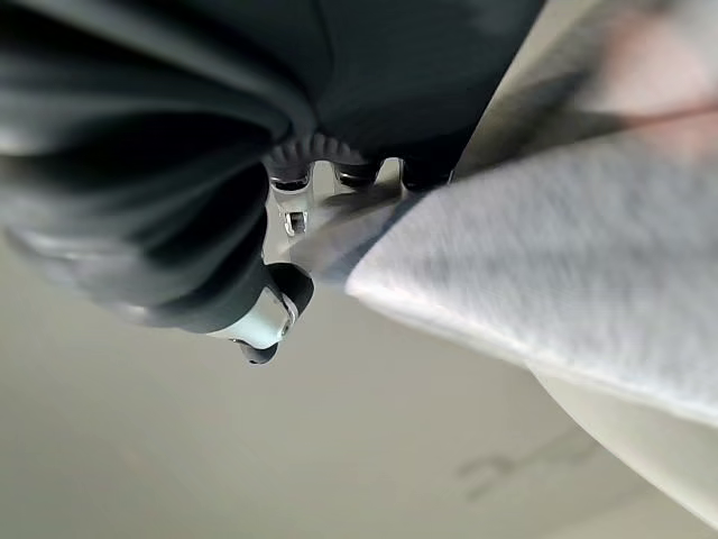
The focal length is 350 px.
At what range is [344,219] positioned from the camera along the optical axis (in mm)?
133

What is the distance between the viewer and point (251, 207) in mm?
65

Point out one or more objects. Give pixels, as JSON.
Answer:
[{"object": "cloth", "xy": [560, 257]}]

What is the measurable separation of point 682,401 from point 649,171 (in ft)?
0.141

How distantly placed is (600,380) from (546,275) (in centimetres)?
2.3

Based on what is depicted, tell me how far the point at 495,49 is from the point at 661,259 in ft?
0.161

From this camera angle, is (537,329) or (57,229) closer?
(57,229)

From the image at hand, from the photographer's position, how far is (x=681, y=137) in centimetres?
6.3

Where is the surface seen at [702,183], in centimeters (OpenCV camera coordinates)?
(6.2, -1.8, 6.0)

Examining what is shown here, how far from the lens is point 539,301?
8.0 cm

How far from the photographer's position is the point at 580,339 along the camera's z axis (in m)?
0.074

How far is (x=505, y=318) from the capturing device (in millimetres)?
85

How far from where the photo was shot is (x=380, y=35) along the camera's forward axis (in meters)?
0.059

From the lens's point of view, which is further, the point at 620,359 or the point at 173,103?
the point at 620,359

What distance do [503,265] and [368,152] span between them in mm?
44

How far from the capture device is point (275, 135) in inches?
2.34

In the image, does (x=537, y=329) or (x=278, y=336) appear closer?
(x=537, y=329)

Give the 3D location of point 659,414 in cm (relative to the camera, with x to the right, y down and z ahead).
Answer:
(15.8, 6.4, 17.6)
